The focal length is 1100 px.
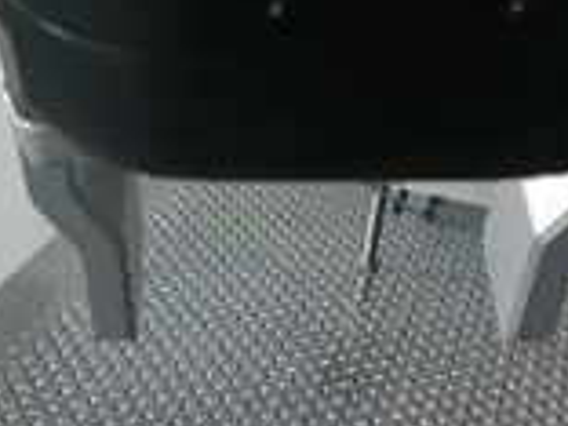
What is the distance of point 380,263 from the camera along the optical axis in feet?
3.043

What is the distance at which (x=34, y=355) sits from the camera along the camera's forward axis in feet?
2.476

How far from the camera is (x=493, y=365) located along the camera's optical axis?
2.654ft

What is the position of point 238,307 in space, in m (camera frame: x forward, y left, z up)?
(0.840, 0.035, -0.072)

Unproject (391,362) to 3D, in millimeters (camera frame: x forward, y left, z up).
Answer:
(800, -78, -108)

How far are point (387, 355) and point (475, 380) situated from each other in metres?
0.065

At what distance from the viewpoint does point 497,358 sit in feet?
2.686

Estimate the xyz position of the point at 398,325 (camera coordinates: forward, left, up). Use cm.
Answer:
(84.5, -8.8, -8.6)

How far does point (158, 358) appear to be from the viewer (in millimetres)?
769

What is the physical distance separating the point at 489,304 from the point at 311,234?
167 mm

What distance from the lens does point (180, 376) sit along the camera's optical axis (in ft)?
2.467

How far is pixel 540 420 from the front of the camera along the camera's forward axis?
758 mm

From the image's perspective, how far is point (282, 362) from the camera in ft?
2.574

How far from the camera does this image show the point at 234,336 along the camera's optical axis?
2.644 feet
